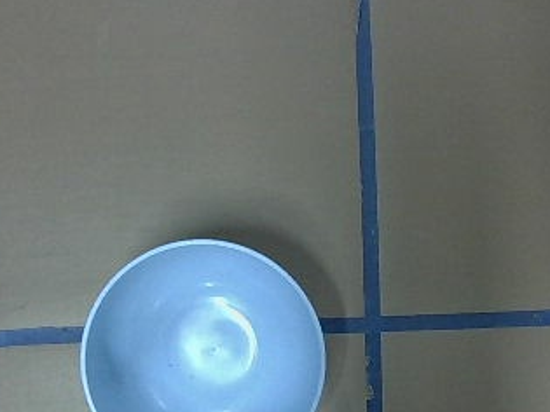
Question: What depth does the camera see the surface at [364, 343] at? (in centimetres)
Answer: It's about 50.0 centimetres away.

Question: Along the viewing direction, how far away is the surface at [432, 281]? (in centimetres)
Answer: The camera is 50.0 centimetres from the surface at [432, 281].

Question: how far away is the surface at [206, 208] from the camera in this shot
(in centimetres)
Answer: It's 50.9 centimetres away.

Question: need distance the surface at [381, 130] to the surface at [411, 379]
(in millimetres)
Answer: roughly 157 millimetres

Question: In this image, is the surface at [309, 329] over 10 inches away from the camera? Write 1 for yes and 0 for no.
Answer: 1

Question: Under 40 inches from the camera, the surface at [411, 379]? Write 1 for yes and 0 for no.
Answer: 1

